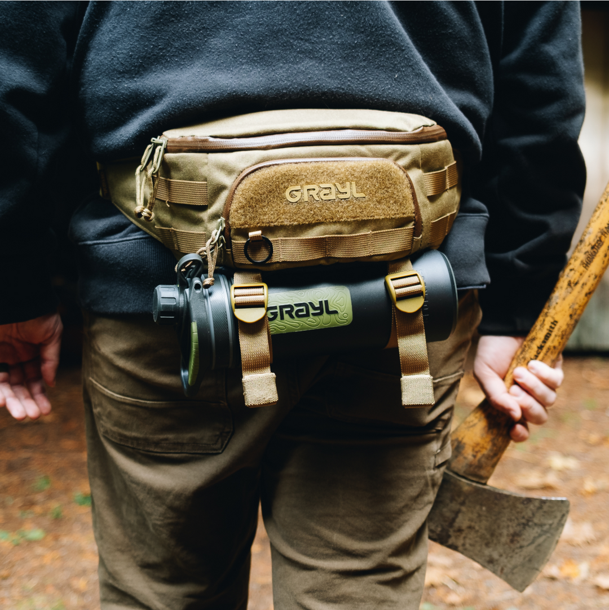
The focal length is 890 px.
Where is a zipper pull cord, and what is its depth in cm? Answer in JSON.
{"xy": [149, 177], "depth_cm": 77.2}
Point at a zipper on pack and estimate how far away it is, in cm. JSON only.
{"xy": [305, 140], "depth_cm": 75.1}
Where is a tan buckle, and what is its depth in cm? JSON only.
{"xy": [250, 300], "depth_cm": 74.8}
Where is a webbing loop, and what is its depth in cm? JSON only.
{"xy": [410, 333], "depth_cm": 78.8}
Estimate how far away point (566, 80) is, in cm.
92.8
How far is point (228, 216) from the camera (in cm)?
74.7
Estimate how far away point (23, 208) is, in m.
0.833
